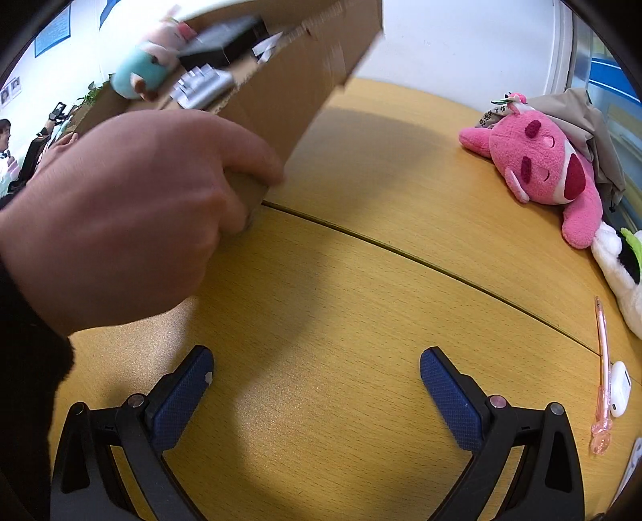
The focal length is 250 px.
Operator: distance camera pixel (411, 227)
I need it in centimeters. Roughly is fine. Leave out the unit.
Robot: 16
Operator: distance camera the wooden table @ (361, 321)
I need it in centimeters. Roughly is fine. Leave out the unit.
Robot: 12
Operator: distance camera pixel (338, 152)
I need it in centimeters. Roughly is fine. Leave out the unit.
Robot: 23
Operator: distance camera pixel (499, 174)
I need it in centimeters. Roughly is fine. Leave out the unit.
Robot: 23
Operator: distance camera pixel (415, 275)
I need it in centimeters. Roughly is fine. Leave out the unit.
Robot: 14
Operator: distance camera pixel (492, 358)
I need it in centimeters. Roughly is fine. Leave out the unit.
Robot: 10
